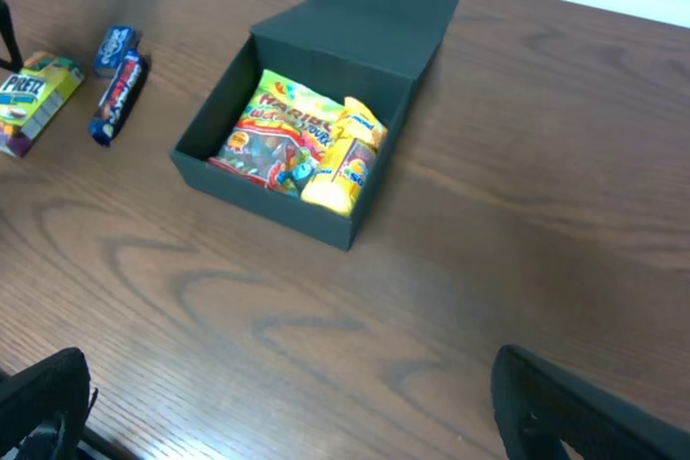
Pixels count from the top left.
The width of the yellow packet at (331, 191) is forty-six millimetres.
